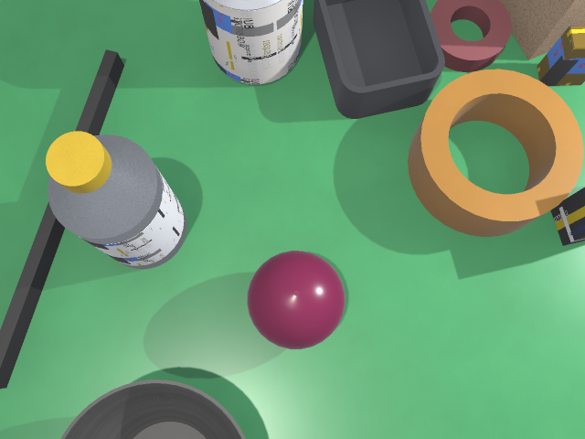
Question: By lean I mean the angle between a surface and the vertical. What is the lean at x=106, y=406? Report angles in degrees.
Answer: 20 degrees

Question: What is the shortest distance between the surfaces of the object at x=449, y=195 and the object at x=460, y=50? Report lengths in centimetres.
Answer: 2.4 cm

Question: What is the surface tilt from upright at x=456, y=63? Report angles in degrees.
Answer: 0 degrees

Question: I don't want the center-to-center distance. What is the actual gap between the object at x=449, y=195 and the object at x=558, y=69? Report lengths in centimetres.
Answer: 2.9 cm

